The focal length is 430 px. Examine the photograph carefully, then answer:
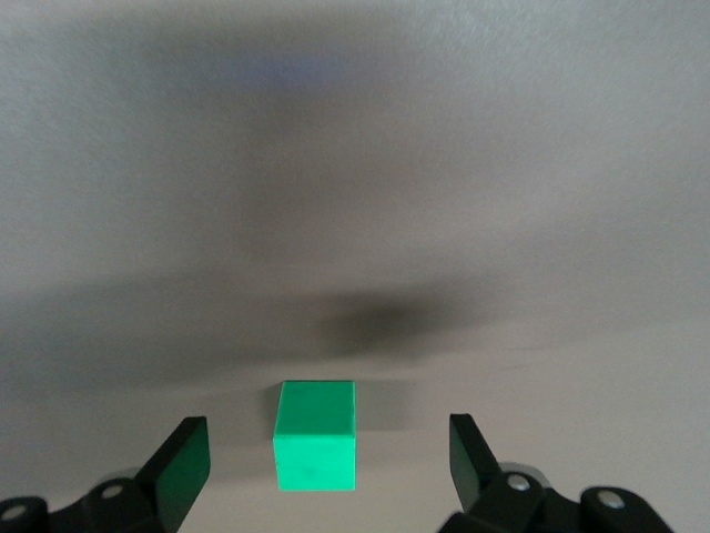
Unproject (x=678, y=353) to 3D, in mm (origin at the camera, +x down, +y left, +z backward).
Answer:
(41, -154, -204)

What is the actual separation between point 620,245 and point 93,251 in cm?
21.7

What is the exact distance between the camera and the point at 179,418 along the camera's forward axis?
0.722 ft

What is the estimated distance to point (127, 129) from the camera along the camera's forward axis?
15.2 centimetres

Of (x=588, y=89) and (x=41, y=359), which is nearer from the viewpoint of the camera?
(x=588, y=89)

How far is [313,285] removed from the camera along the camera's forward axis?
0.603 ft

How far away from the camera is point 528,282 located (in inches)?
7.27

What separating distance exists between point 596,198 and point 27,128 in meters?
0.212

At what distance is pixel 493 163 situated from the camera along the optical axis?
160 millimetres

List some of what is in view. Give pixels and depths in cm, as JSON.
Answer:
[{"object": "green cube", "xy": [316, 435], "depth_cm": 18.3}]

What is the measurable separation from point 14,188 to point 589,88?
0.213m

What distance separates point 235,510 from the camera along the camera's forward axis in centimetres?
25.8

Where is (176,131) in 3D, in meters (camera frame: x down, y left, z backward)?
(-0.049, 0.064, -0.152)

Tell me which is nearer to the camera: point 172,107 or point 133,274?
point 172,107

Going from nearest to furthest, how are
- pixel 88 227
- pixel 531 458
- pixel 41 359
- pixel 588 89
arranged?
pixel 588 89 < pixel 88 227 < pixel 41 359 < pixel 531 458

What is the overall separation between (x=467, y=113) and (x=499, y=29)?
27 millimetres

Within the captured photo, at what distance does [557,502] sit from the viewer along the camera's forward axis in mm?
104

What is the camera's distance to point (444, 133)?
15.4 cm
